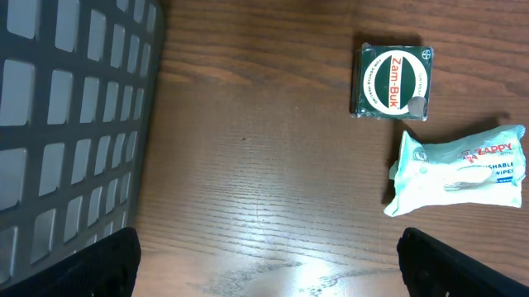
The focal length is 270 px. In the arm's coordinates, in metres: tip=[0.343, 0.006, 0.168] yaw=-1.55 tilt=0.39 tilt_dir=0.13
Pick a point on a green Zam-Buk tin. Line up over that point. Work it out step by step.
Green Zam-Buk tin: pixel (392, 71)
Going straight down, the gripper lands at: (273, 170)
Offset right in the image ≈ 0.103 m
Offset up in the image ≈ 0.093 m
Image right, in the arm's axes = (cos(yaw), sin(yaw)) = (cos(-1.55), sin(-1.55)) = (0.021, -1.000)
Image up, in the arm's axes = (-sin(yaw), cos(yaw)) = (1.000, 0.021)
Move = offset right × image right + offset up × image up = 0.103 × (0.021, -1.000) + 0.093 × (1.000, 0.021) = (0.095, -0.101) m
New position = tip + move = (0.343, 0.006) + (0.095, -0.101) = (0.438, -0.095) m
Distance to move = √(0.095² + (-0.101)²) = 0.139 m
Lined up already (within 0.02 m)? 0.139 ≥ 0.02, so no
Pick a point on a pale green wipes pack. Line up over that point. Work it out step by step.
Pale green wipes pack: pixel (469, 169)
Going straight down, the gripper lands at: (273, 170)
Offset right in the image ≈ 0.166 m
Offset up in the image ≈ 0.009 m
Image right, in the arm's axes = (cos(yaw), sin(yaw)) = (cos(-1.55), sin(-1.55)) = (0.021, -1.000)
Image up, in the arm's axes = (-sin(yaw), cos(yaw)) = (1.000, 0.021)
Move = offset right × image right + offset up × image up = 0.166 × (0.021, -1.000) + 0.009 × (1.000, 0.021) = (0.012, -0.166) m
New position = tip + move = (0.343, 0.006) + (0.012, -0.166) = (0.355, -0.160) m
Distance to move = √(0.012² + (-0.166)²) = 0.166 m
Lined up already (within 0.02 m)? 0.166 ≥ 0.02, so no
